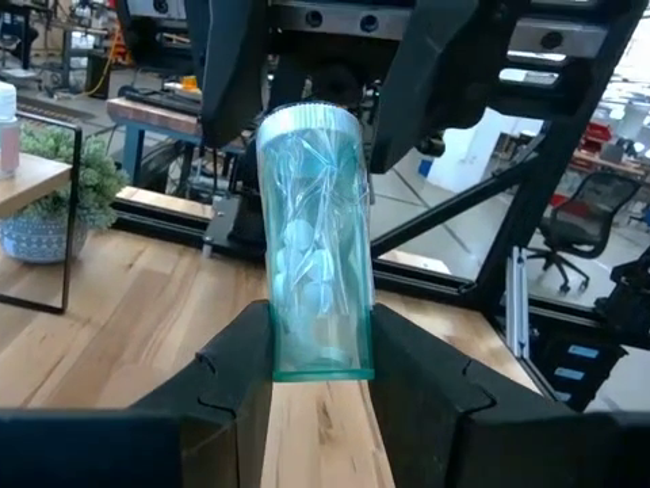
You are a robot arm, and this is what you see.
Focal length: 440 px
As for the spot at pixel (x=504, y=298) and the spot at pixel (x=157, y=275), the farther away is the spot at pixel (x=504, y=298).
Between the spot at pixel (x=53, y=84) and the spot at pixel (x=393, y=339), the one lying at greater depth is the spot at pixel (x=53, y=84).
The depth of the spot at pixel (x=394, y=160) is 126 mm.
The spot at pixel (x=145, y=429) appears at a camera distance of 33 mm.
The distance between the lens and the spot at pixel (x=20, y=46) is 4393 mm.
The distance from the spot at pixel (x=157, y=275) to the spot at pixel (x=20, y=46) is 5381 mm.
From the spot at pixel (x=393, y=339) to the spot at pixel (x=504, y=298) it is 629 mm.
